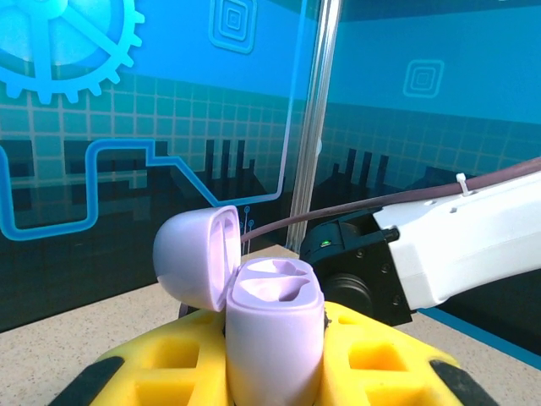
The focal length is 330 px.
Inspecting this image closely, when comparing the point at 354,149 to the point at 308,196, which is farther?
the point at 308,196

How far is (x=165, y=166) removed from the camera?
2.066 ft

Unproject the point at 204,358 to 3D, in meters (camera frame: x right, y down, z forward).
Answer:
(-0.013, 0.030, 0.063)

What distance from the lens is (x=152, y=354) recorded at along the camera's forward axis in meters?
0.064

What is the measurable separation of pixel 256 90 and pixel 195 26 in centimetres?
19.0

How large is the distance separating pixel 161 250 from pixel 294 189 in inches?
34.20

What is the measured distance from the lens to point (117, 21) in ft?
1.659

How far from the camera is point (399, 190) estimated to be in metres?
0.756

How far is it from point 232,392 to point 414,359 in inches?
1.39

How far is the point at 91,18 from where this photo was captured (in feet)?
1.574

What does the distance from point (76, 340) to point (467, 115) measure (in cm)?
79.7

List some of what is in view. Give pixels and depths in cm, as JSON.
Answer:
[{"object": "purple charging case", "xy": [275, 338], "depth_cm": 5.9}]

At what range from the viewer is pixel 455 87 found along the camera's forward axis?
65.0 centimetres

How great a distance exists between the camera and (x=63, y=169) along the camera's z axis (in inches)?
19.91

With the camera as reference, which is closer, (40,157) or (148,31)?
(40,157)

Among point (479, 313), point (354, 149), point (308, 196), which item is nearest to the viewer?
point (479, 313)

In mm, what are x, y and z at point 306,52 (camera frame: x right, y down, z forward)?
(89, -374, 815)

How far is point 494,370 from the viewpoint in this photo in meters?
0.542
